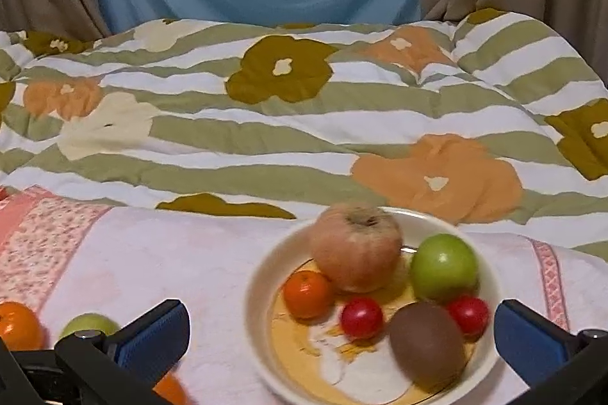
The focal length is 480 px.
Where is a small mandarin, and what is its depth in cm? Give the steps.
Location: (309, 294)
Endpoints: (296, 271), (320, 320)
Apparent span = √((320 − 296)² + (320 − 271)²) = 55 px
Real span ≈ 4.2 cm
Distance = focal length × real span / apparent span = 480 × 4.2 / 55 = 36.7 cm
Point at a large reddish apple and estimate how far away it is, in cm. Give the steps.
Location: (357, 249)
Endpoints: (309, 249), (401, 249)
Apparent span = 401 − 309 = 92 px
Real span ≈ 6.8 cm
Distance = focal length × real span / apparent span = 480 × 6.8 / 92 = 35.5 cm
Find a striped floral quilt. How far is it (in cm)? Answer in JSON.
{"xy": [331, 131], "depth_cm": 88.5}
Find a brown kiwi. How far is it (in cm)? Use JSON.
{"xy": [425, 345], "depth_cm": 30.2}
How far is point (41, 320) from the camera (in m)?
0.367
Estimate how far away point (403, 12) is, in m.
1.488
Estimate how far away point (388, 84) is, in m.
0.925
